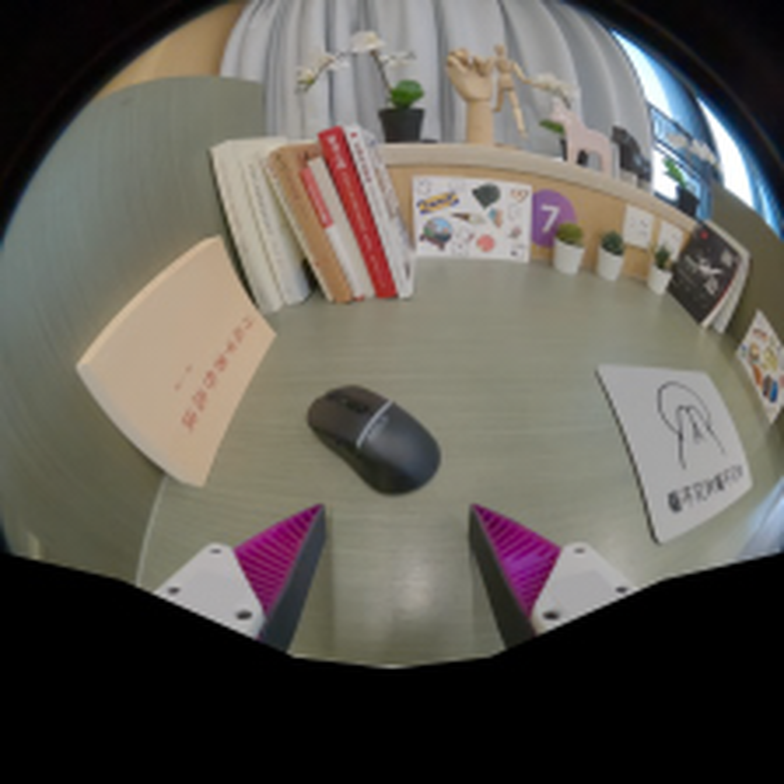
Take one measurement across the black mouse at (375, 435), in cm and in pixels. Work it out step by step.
True size ≈ 4.8 cm
Opposite edges: (350, 461), (400, 411)
Size in the image = √((400 − 350)² + (461 − 411)²) = 71 px
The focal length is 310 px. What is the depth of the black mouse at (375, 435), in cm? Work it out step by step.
Depth = focal length × true size ÷ size in the image = 310 × 4.8 ÷ 71 = 21.0 cm
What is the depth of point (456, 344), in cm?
32.0
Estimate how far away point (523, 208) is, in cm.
42.1
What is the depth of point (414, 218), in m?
0.455
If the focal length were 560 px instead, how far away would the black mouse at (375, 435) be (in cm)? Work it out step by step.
Depth = focal length × true size ÷ size in the image = 560 × 4.8 ÷ 71 = 37.9 cm
